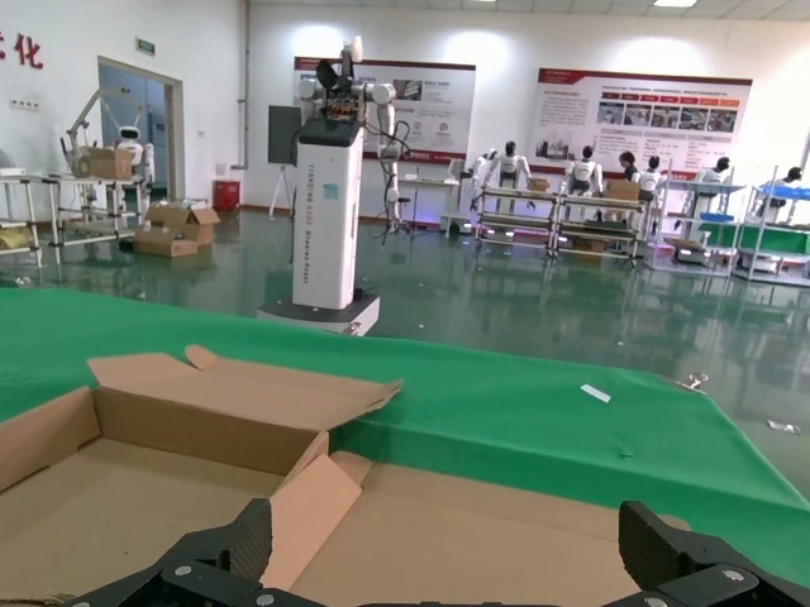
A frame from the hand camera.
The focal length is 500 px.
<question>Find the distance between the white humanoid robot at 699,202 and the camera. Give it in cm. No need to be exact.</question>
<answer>Roughly 588 centimeters from the viewpoint.</answer>
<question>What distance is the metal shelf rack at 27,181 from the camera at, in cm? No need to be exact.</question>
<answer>The camera is 404 centimeters from the metal shelf rack at 27,181.</answer>
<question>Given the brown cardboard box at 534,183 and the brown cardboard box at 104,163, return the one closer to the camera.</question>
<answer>The brown cardboard box at 104,163 is closer to the camera.</answer>
